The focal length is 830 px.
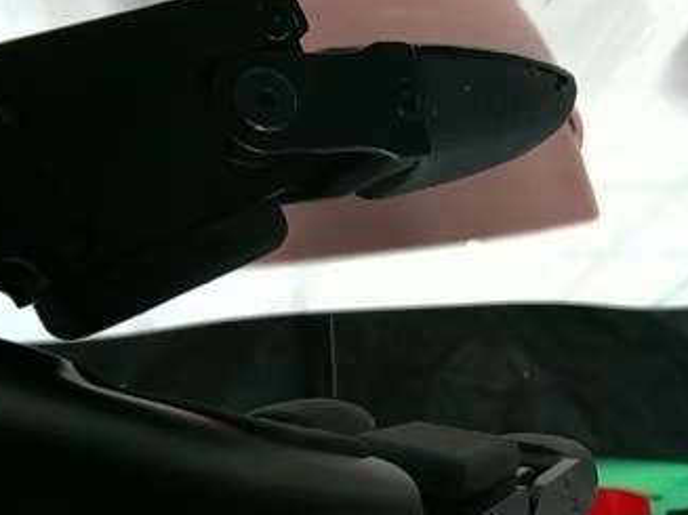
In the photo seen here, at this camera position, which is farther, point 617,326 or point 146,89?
point 617,326

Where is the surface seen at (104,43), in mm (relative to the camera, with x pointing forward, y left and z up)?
(85, 23, 21)

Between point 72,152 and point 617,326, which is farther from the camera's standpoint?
point 617,326

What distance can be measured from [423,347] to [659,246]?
39.3 cm

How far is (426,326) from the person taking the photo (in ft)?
2.835

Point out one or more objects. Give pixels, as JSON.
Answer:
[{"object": "nested bowls", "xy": [512, 190]}]

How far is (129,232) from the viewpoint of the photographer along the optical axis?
0.286 feet

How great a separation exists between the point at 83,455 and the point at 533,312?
83.0cm

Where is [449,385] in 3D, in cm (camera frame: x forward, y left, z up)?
(84.0, -10.8, -13.1)

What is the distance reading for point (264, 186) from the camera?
9.6 centimetres

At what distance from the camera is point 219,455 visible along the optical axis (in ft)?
0.248

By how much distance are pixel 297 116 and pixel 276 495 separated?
42 millimetres

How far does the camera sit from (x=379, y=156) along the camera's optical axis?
102mm

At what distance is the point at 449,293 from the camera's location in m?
0.538

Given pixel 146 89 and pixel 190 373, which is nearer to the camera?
pixel 146 89

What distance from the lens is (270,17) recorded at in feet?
0.318

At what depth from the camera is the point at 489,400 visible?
32.77 inches

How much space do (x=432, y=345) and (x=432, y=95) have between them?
2.499 ft
